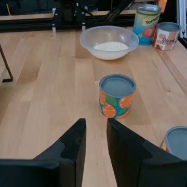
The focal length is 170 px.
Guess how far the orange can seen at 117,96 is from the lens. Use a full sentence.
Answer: The orange can seen at 117,96 sits 29.0 cm from the camera.
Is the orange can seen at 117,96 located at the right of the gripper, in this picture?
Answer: yes
